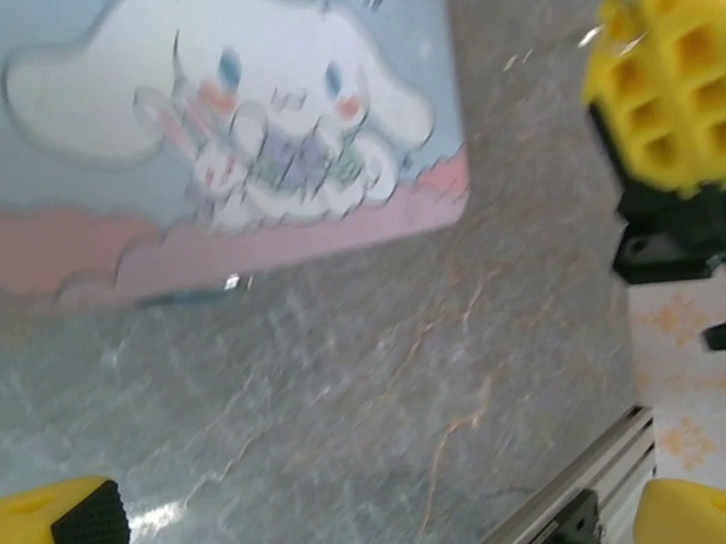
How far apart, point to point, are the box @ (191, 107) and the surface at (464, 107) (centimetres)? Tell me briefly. As the crow flies, the box @ (191, 107) to the surface at (464, 107) is 26 centimetres.
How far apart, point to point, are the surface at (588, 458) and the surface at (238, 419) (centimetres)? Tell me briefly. As the crow flies, the surface at (588, 458) to the surface at (238, 419) is 38 centimetres.
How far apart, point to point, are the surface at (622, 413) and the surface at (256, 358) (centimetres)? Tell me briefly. As the crow flies, the surface at (622, 413) to the surface at (256, 358) is 47 centimetres.
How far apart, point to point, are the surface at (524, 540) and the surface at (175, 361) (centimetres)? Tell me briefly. As the crow flies, the surface at (524, 540) to the surface at (175, 361) is 30 centimetres.
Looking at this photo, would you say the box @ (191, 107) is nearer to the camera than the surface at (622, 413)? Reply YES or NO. YES
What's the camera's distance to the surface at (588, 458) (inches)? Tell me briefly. Along the camera's viewing axis, the surface at (588, 458) is 19 inches out.
